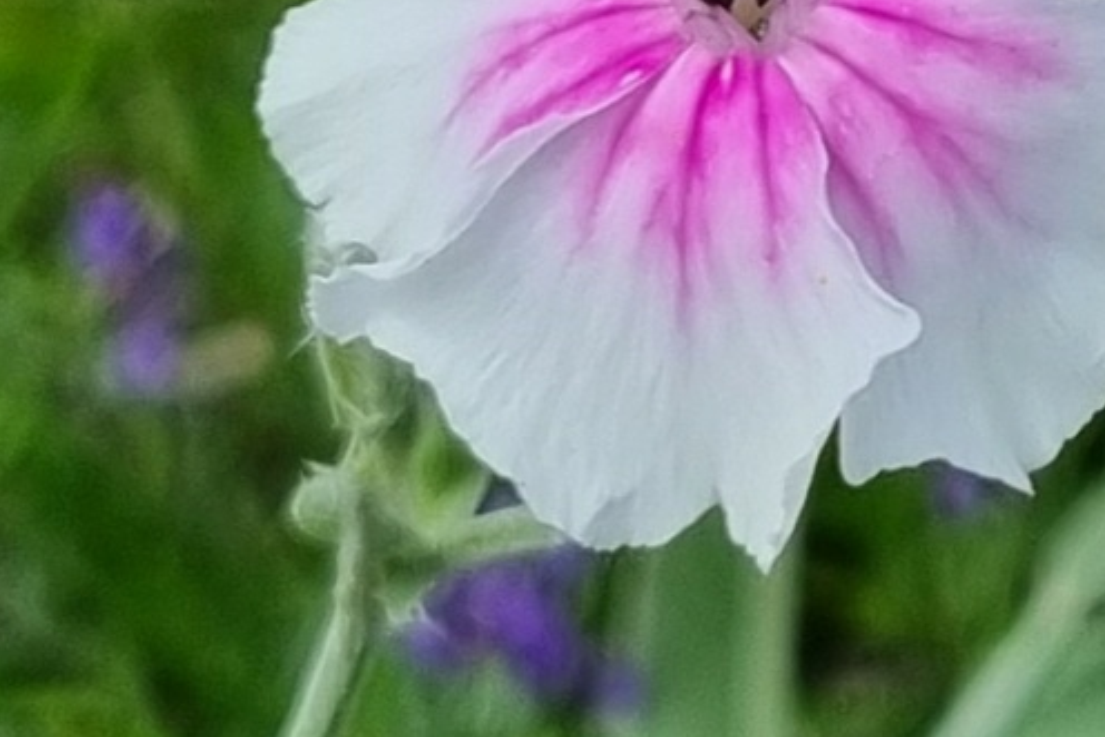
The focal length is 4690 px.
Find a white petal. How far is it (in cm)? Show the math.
Pixel: (647, 315)
Edge pixels: (442, 395), (849, 241)
Size in the image = sqrt((849 - 442)**2 + (395 - 241)**2) = 435 px
True size ~ 1.5 cm
Distance from the camera = focal length * true size / size in the image = 4690 * 1.5 / 435 = 16.2 cm
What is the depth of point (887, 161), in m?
0.163
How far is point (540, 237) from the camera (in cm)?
16.0
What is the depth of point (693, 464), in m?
0.158
